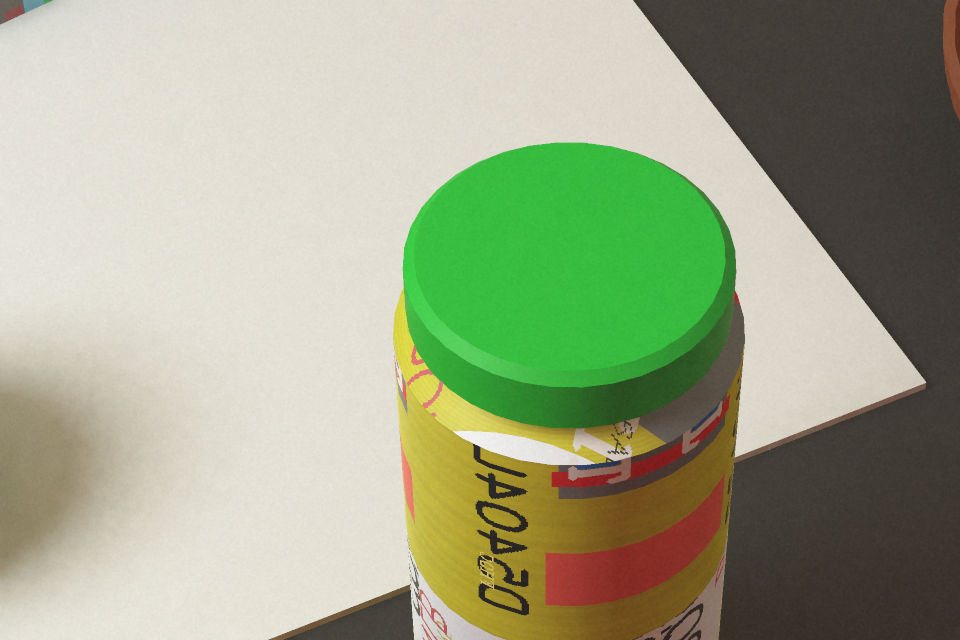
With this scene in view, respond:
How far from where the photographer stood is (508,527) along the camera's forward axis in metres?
0.455

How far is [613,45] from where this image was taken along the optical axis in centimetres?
70.2

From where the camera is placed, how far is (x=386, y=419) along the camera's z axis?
0.615m

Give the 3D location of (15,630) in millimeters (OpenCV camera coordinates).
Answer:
(-106, 71, 576)

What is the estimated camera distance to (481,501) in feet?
1.486

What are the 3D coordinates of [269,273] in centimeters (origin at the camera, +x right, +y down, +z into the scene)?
(-5.4, -1.2, 64.8)

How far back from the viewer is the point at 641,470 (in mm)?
443

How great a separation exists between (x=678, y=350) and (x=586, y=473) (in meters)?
0.028

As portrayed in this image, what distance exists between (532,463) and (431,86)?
27.0 cm

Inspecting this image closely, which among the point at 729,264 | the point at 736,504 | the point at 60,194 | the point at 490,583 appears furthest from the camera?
the point at 60,194

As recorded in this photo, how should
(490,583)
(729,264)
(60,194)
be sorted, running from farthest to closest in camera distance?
(60,194)
(490,583)
(729,264)

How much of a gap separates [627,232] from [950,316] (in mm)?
212

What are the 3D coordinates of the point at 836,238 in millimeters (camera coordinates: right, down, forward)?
(92, -21, 655)

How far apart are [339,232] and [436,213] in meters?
0.208

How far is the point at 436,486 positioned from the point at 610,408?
45 mm

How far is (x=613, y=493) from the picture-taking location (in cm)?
44.5

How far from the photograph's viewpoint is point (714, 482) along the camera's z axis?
465 millimetres

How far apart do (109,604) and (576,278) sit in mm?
188

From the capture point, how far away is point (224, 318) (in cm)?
63.8

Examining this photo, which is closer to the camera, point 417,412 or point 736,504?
point 417,412

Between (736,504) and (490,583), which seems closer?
(490,583)

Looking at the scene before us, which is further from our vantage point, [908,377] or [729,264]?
[908,377]

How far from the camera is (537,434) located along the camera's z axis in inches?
17.25
